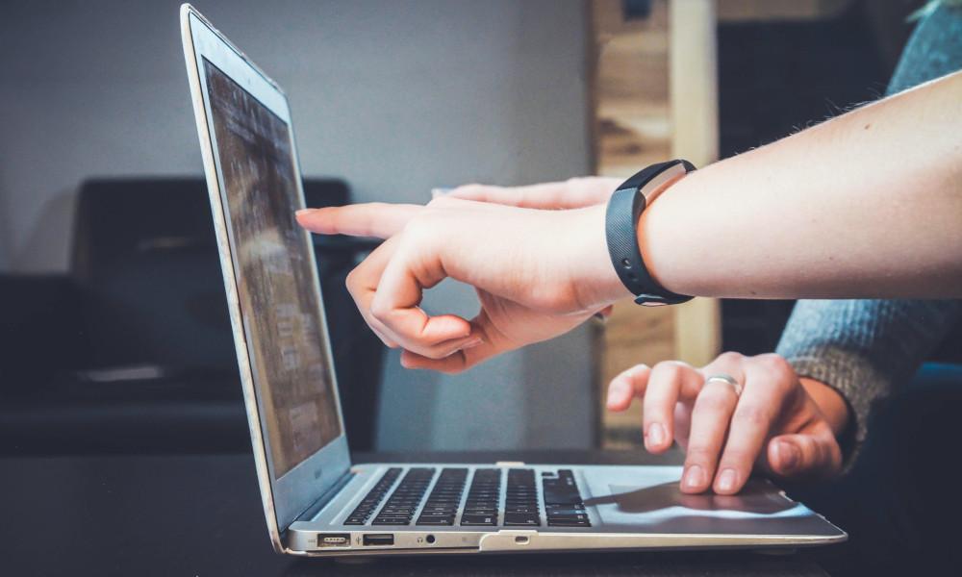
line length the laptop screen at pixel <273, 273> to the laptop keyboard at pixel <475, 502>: 14 centimeters
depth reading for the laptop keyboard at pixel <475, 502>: 42 centimeters
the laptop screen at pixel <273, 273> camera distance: 45 centimeters
